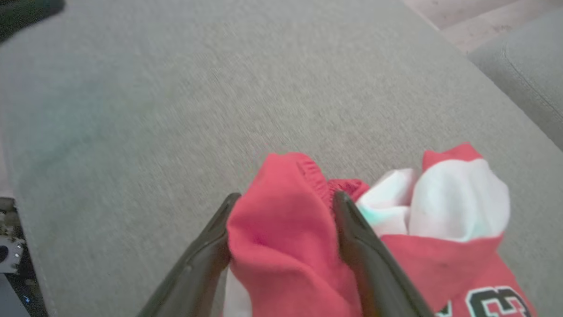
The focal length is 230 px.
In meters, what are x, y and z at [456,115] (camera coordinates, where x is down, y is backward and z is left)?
(-0.040, -0.216, -0.164)

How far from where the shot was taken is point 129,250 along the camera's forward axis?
5.77 inches

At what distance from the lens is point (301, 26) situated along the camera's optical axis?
248 millimetres

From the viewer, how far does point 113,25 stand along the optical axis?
9.11 inches

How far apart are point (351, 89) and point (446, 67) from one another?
0.130 meters

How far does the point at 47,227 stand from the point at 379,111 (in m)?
0.271

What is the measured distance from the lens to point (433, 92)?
22.7 centimetres

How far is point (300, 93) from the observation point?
0.204 meters

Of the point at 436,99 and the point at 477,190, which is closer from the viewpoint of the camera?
the point at 477,190

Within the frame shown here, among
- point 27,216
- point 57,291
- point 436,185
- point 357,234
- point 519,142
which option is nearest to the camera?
point 357,234

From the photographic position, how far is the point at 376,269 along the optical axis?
65 mm

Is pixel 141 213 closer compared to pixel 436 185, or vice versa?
pixel 436 185

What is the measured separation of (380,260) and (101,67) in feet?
0.858

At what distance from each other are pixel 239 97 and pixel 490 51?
467 millimetres

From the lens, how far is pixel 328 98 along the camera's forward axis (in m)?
0.204

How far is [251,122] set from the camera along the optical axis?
0.613ft

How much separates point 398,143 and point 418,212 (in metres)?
0.097

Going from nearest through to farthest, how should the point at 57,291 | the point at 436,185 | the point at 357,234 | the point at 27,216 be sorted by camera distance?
the point at 357,234 → the point at 436,185 → the point at 57,291 → the point at 27,216

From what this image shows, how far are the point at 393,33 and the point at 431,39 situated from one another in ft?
0.176

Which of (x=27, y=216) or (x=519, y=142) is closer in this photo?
(x=27, y=216)

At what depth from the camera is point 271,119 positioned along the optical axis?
0.190 meters

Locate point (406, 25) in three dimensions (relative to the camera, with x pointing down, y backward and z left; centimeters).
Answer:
(-15.8, -28.4, -14.8)

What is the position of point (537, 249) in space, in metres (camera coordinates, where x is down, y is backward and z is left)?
(0.069, -0.161, -0.197)
